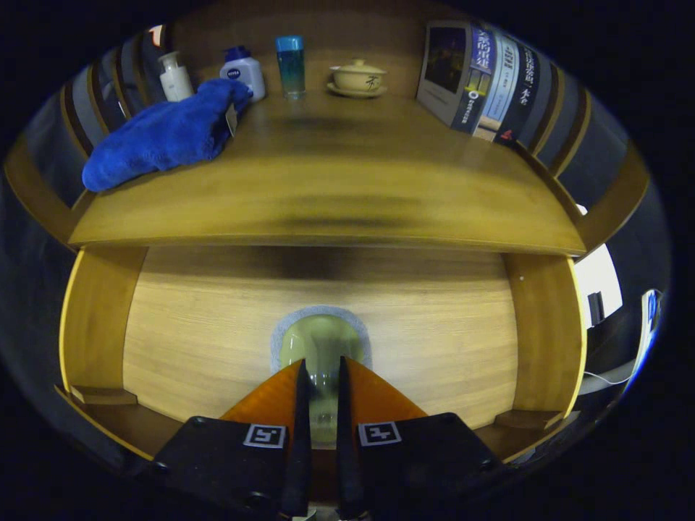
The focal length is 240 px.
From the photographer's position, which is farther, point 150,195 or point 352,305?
point 352,305

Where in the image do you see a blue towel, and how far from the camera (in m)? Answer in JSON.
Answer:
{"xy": [165, 133], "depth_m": 0.113}

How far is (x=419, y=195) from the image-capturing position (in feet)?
0.499

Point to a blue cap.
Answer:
(237, 53)

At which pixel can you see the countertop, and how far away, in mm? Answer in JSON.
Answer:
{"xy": [331, 195], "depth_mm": 145}

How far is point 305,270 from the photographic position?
0.816 feet

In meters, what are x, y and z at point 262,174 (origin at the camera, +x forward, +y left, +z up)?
(0.154, 0.060, 0.072)

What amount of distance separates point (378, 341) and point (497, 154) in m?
0.281

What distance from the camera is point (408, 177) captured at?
0.162 metres

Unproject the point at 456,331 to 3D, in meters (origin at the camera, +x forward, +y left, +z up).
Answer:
(0.225, -0.119, -0.084)

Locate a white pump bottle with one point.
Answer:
(174,76)

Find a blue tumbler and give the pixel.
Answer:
(290, 66)

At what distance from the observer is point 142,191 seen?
14.2cm

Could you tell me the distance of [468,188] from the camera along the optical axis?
0.164 metres

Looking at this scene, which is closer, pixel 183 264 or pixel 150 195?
pixel 150 195

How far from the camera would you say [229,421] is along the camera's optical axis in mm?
59

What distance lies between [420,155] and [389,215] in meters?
0.095

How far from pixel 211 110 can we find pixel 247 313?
22.2 cm

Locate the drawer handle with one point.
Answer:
(321, 340)

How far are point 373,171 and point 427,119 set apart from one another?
178mm

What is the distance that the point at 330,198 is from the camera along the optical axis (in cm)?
14.3

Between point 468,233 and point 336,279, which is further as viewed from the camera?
point 336,279

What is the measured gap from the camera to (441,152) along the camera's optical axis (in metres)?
0.191
